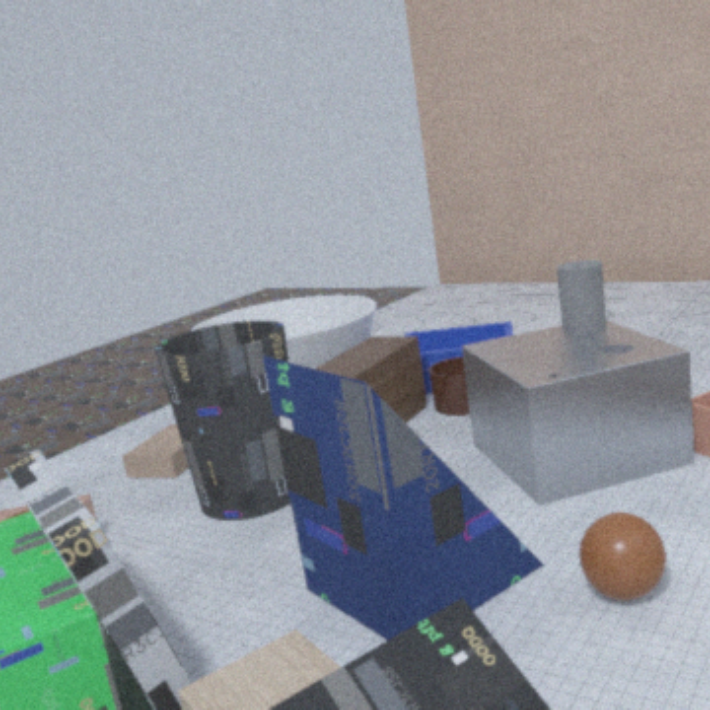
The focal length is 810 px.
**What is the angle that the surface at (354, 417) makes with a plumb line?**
About 0°.

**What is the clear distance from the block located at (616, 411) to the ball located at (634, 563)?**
About 88mm.

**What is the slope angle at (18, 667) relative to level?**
About 90°.

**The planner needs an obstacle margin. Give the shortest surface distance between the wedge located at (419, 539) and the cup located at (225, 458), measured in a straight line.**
About 98mm.

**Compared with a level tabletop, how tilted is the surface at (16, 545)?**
About 0°.

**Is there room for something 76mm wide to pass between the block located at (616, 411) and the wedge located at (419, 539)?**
No.

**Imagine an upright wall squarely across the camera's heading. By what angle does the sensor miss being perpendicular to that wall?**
About 75°.

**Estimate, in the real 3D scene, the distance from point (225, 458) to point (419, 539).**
About 200mm.

